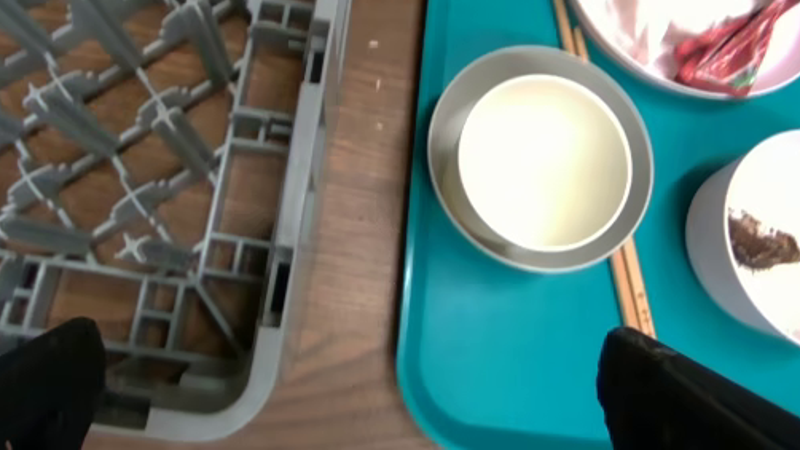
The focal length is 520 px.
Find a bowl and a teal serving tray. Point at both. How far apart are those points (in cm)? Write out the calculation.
Bowl: pixel (792, 184), depth ≈ 30.8 cm
Teal serving tray: pixel (505, 327), depth ≈ 29.2 cm
Gap in the image plane ≈ 19.5 cm
Depth gap = 30.8 - 29.2 = 1.6 cm
Straight-line distance = sqrt(gap in the image plane^2 + depth gap^2) = sqrt(19.5^2 + 1.6^2) = 19.6 cm
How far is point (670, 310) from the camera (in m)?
0.302
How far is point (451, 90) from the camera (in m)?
0.269
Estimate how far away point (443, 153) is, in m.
0.260
